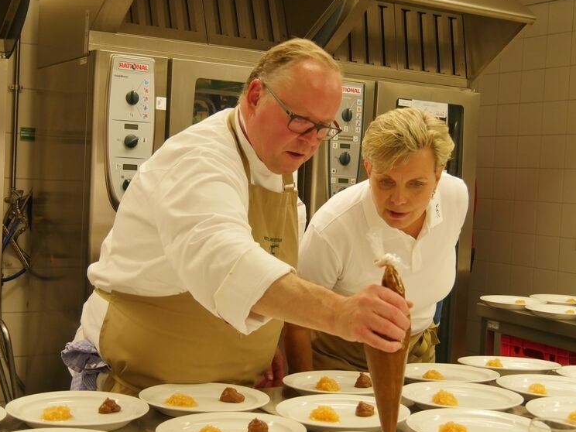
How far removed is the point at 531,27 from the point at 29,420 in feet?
15.6

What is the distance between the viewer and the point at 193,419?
5.51 feet

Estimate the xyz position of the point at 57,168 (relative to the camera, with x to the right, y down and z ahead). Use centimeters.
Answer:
(-96, -20, 342)

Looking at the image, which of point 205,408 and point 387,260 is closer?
point 387,260

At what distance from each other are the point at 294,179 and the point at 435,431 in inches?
37.4

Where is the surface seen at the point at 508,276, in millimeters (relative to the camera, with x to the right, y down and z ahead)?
(1541, 425, 5643)

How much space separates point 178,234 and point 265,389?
2.10 feet

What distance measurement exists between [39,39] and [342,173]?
4.86 feet

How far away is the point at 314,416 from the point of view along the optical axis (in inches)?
69.4

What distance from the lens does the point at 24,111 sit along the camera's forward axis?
373 centimetres

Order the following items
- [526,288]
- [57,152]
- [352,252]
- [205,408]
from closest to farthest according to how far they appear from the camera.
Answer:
1. [205,408]
2. [352,252]
3. [57,152]
4. [526,288]

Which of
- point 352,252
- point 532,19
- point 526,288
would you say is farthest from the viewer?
point 526,288

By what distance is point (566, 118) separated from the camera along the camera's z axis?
527 cm

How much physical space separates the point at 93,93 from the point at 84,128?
0.15 m

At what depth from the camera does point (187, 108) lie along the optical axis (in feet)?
10.5

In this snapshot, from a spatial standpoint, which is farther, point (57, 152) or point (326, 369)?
point (57, 152)

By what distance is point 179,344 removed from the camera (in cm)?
202

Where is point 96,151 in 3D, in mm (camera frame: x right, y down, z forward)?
(-711, -240, 3045)

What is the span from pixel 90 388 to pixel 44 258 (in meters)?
1.45

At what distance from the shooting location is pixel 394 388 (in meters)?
1.41

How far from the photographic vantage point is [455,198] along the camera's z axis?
2685 mm

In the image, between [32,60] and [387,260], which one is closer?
[387,260]

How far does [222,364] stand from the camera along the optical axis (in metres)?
2.07
